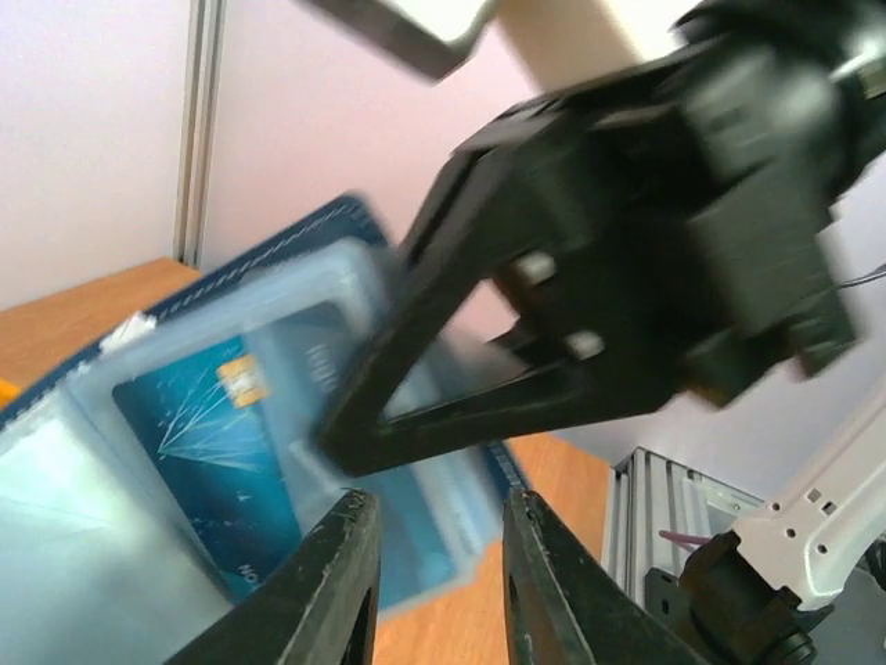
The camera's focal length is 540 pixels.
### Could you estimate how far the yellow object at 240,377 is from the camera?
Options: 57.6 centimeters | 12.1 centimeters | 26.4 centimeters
12.1 centimeters

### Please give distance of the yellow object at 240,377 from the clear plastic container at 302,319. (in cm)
1.9 centimeters

